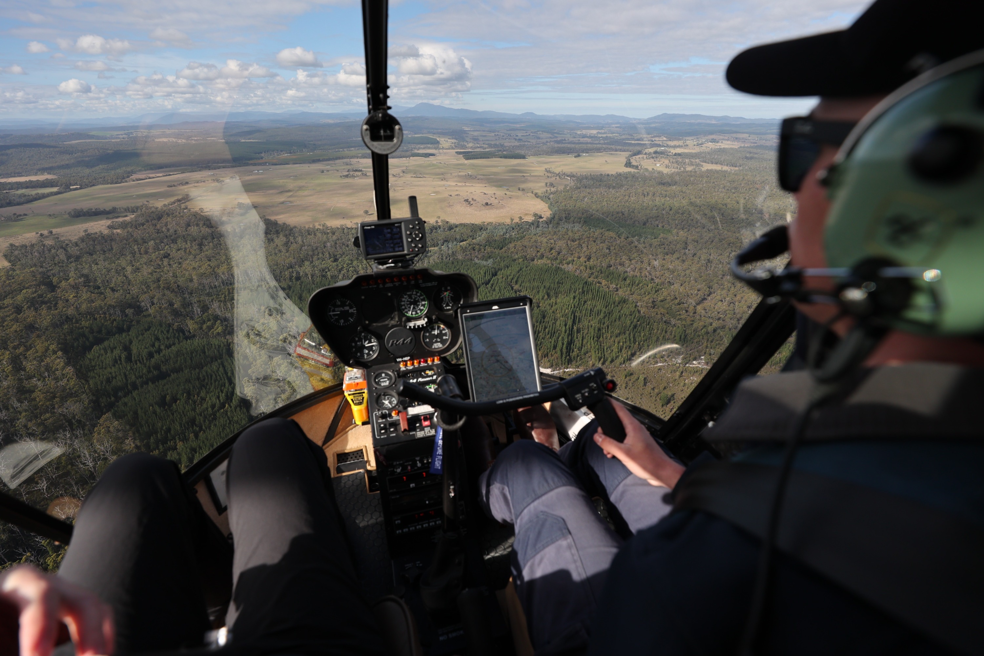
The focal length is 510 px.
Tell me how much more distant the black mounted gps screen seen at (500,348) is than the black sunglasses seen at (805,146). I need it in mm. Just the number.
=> 565
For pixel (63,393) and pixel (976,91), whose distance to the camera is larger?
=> pixel (63,393)
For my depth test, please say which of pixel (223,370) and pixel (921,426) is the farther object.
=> pixel (223,370)
